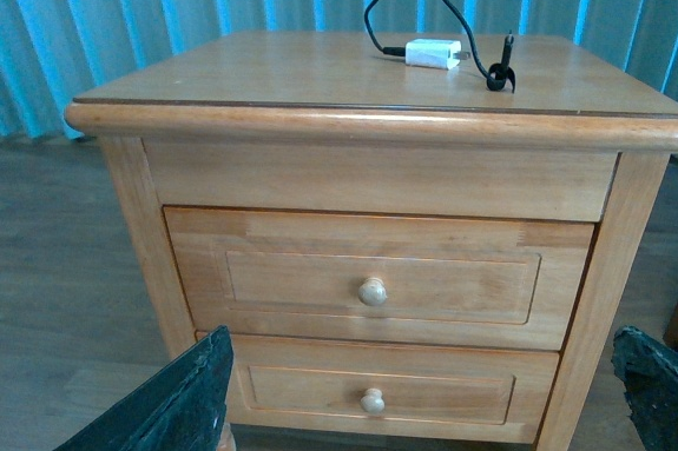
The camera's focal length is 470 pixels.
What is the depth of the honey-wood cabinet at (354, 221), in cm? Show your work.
Real span ≈ 45.4 cm
Opposite edges: (107, 166), (626, 282)
Apparent span = √((626 − 107)² + (282 − 166)²) = 532 px
Distance from the camera = focal length × real span / apparent span = 470 × 45.4 / 532 = 40.1 cm
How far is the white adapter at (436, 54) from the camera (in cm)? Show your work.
Real span ≈ 5.4 cm
Opposite edges: (405, 54), (460, 54)
Apparent span = 460 − 405 = 55 px
Distance from the camera = focal length × real span / apparent span = 470 × 5.4 / 55 = 46.1 cm
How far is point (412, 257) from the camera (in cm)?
41.2
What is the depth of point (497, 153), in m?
0.352
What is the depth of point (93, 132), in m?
0.362
